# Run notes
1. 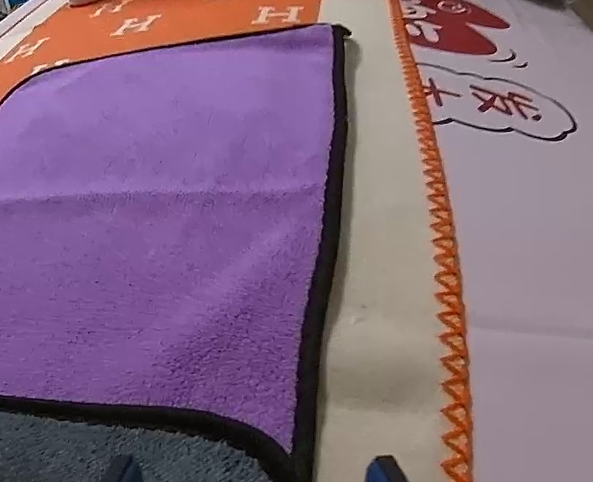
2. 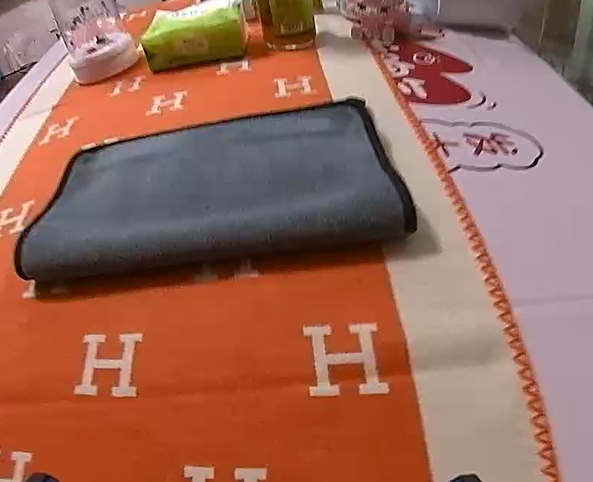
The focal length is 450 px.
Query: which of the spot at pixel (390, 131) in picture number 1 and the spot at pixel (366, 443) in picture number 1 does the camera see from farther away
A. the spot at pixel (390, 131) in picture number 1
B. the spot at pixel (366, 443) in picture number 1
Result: A
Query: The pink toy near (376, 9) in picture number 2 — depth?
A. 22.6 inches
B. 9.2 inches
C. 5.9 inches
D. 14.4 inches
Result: A
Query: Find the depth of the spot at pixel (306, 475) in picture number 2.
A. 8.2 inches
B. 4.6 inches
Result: A
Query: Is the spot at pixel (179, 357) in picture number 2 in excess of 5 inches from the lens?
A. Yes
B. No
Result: A
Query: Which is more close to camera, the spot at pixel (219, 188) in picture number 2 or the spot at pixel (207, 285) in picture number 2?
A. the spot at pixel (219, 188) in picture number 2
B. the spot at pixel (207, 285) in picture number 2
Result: B
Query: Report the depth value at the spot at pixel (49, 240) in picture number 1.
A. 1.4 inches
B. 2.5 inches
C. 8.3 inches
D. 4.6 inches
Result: C
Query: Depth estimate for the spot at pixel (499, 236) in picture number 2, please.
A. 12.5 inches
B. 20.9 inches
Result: A
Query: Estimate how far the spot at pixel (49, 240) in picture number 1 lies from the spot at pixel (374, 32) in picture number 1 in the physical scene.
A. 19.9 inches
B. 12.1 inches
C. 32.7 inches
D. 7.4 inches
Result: B
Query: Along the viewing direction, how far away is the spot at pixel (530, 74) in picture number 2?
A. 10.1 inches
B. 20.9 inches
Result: B
